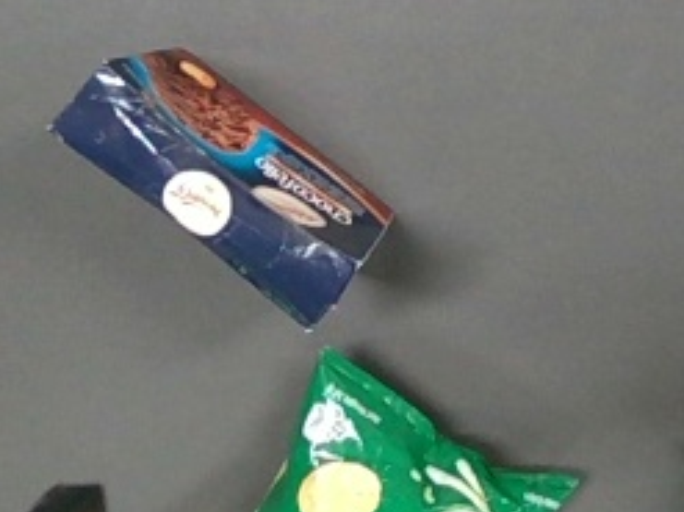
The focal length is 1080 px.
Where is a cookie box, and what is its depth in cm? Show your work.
Location: (222, 186)
Opposite edges: (96, 72), (352, 271)
Size in the image = √((352 − 96)² + (271 − 72)²) = 324 px
Actual size ≈ 15.6 cm
Distance = focal length × actual size / size in the image = 1080 × 15.6 / 324 = 52.0 cm
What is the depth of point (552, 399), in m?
0.595
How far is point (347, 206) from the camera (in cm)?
55.4
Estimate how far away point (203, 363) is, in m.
0.590
